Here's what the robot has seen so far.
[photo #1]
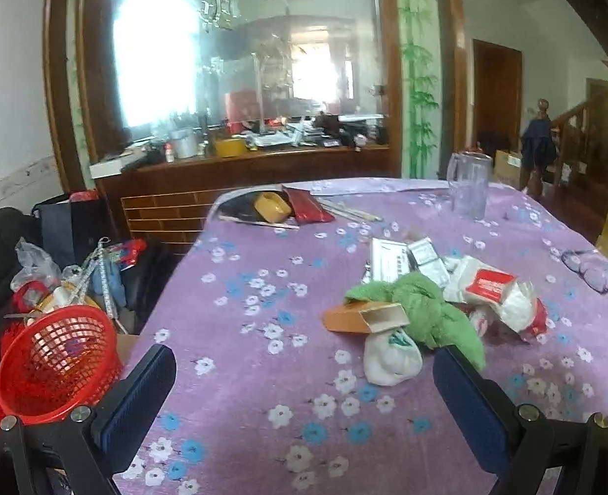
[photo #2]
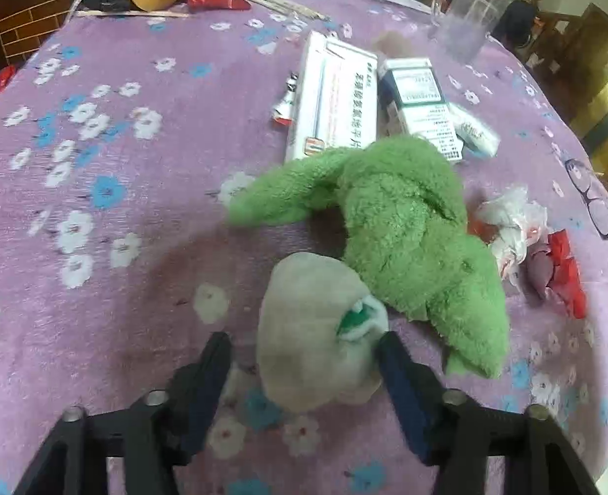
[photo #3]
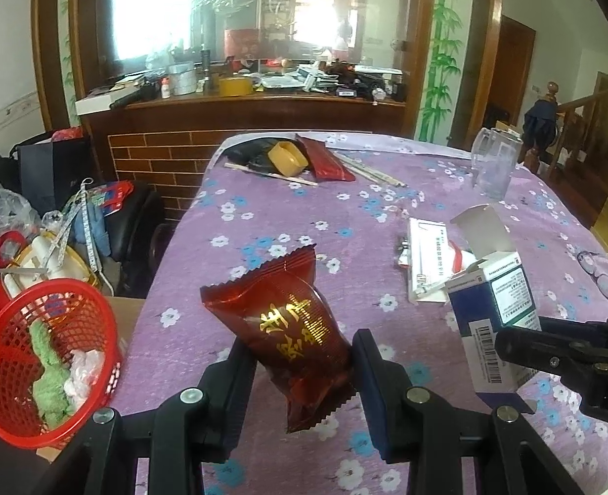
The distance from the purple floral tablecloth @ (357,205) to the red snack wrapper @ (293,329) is 420 millimeters.
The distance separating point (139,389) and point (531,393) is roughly 402 millimeters.
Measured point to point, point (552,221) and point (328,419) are 663 millimeters apart.
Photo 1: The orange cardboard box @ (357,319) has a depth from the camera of 291 millimeters.
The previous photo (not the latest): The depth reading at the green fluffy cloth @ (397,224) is 107 millimeters.
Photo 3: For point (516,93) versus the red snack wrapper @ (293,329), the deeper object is point (516,93).
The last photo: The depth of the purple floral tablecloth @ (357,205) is 501 millimeters.
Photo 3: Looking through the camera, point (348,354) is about 111 millimeters away.
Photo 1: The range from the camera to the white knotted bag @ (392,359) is 266 millimeters.
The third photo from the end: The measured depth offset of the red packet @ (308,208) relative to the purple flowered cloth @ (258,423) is 410 millimeters.
